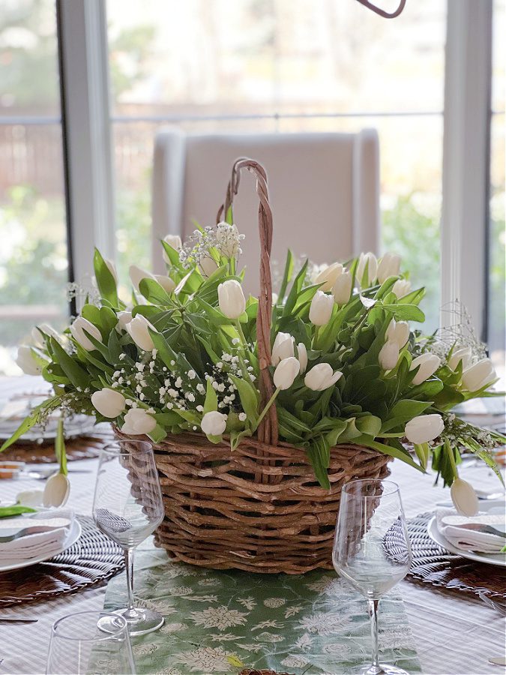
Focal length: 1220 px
> I'm about to grab the woven wicker basket at x=258, y=474. How wide is it? In meters, please. A rough figure will do. Reply in plain English.
roughly 0.3 meters
> Check the length of the basket handle at x=265, y=288. In meters, please. A rough figure will do. Reply in plain English.
It measures roughly 0.3 meters.
> Does the wine glass at x=129, y=514 stretch wider than 0.04 meters?
Yes
> the closed tulip bloom at x=464, y=498 broader than 0.073 meters
No
> Estimate the physical length of the wine glass at x=129, y=514 from the picture. In meters, please. A rough figure will do. Reply in plain English.
Maybe 0.2 meters.
